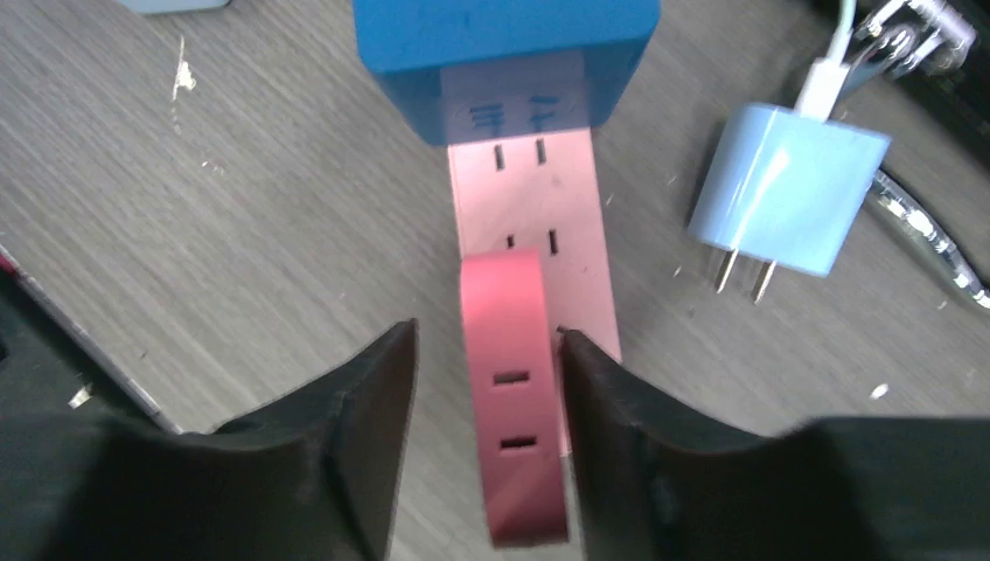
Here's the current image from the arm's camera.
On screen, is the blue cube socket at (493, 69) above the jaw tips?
Yes.
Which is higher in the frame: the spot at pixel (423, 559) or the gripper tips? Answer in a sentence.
In the frame, the gripper tips appear higher than the spot at pixel (423, 559).
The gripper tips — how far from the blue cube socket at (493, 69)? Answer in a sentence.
The Euclidean distance from the gripper fingertips to the blue cube socket at (493, 69) is 7.6cm.
